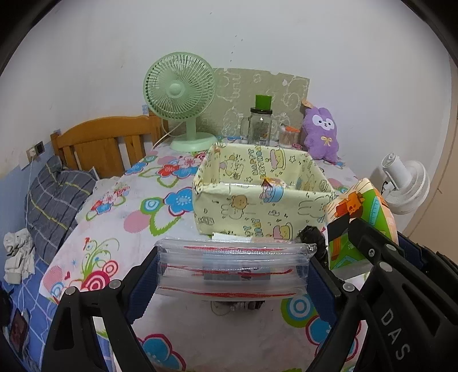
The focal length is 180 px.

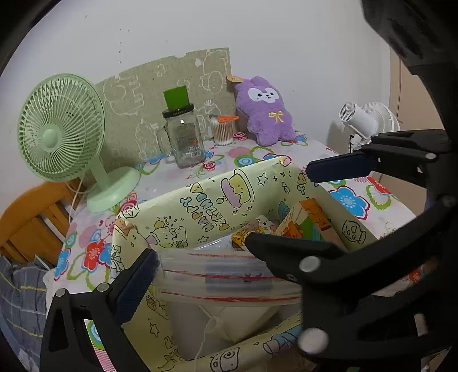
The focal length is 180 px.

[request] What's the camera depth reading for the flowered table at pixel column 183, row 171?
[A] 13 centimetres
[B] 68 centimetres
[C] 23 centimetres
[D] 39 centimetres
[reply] [D] 39 centimetres
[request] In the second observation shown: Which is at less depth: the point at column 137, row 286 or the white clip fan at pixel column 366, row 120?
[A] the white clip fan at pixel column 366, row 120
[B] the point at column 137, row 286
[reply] [B] the point at column 137, row 286
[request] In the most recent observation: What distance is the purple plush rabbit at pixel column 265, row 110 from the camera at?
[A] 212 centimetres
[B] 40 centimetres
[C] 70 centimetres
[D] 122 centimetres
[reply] [B] 40 centimetres
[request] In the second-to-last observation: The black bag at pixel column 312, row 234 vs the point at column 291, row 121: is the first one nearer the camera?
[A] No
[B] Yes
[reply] [B] Yes
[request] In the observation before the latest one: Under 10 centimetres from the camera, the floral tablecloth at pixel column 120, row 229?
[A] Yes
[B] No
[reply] [B] No
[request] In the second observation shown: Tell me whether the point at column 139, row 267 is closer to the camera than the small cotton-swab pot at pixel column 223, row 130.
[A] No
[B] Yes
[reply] [B] Yes
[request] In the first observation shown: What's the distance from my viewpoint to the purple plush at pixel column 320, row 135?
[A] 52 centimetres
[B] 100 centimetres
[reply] [A] 52 centimetres
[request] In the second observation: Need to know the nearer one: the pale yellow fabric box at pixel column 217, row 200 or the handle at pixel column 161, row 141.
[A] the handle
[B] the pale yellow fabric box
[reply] [B] the pale yellow fabric box
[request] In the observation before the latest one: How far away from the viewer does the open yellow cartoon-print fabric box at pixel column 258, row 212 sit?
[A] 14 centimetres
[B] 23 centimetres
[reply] [B] 23 centimetres
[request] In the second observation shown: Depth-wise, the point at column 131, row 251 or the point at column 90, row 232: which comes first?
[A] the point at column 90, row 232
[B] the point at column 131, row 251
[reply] [B] the point at column 131, row 251
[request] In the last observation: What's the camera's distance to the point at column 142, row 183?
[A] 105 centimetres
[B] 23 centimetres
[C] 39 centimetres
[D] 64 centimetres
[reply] [C] 39 centimetres
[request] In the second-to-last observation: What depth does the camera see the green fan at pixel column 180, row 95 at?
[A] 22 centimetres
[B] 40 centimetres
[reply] [B] 40 centimetres
